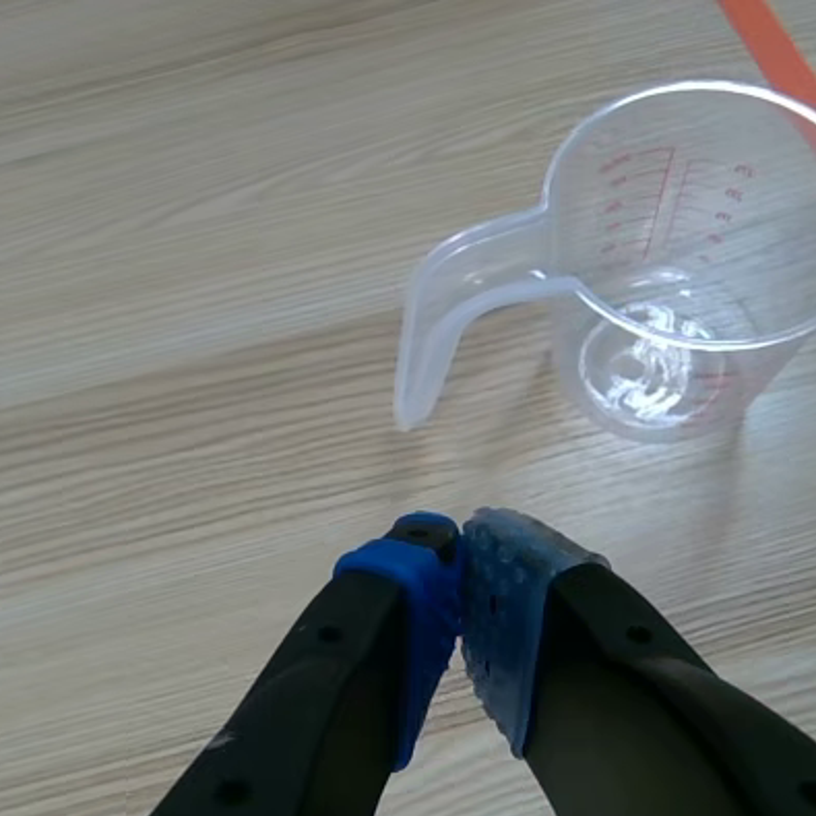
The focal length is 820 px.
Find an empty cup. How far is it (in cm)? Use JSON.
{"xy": [703, 271], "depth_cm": 30.9}
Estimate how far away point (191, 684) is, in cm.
27.4
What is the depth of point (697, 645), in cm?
26.4
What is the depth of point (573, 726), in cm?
8.8
